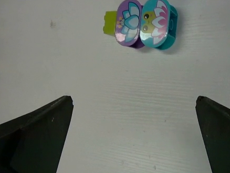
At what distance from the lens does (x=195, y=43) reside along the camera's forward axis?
24.9 centimetres

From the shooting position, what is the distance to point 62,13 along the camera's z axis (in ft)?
1.233

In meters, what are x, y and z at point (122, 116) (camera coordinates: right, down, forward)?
(0.012, 0.044, 0.314)

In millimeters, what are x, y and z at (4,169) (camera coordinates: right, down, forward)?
(-40, 30, 81)

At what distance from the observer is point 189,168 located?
26.1 cm

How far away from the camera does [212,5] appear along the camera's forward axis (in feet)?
0.770

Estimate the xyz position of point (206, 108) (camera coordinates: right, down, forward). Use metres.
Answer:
(0.057, 0.014, 0.125)

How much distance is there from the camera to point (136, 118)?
0.300 meters

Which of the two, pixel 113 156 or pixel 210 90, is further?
pixel 113 156

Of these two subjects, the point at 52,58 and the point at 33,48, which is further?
the point at 33,48

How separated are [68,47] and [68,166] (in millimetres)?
210

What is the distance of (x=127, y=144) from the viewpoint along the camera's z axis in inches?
12.24

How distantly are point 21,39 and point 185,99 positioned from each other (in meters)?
0.361

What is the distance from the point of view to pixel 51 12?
0.392m

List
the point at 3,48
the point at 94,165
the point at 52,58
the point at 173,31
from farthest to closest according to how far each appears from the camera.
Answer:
the point at 3,48 → the point at 52,58 → the point at 94,165 → the point at 173,31

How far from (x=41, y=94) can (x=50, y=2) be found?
177 millimetres

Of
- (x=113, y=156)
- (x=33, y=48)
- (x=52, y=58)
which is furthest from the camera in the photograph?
(x=33, y=48)

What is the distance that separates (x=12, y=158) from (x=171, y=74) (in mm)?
220

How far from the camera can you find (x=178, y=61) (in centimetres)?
26.2

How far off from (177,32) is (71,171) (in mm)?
291

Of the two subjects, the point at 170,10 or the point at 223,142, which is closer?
the point at 223,142

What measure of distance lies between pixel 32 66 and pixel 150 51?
0.846 ft

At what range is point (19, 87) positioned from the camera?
0.454 meters
